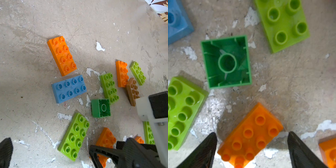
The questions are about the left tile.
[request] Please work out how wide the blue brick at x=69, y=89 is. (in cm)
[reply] I'd estimate 3.0 centimetres.
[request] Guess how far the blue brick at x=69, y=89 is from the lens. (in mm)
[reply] Its depth is about 209 millimetres.
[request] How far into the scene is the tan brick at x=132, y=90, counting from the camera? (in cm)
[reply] About 30.1 centimetres from the camera.
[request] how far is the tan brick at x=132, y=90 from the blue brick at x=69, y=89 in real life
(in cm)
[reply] They're about 18.3 centimetres apart.
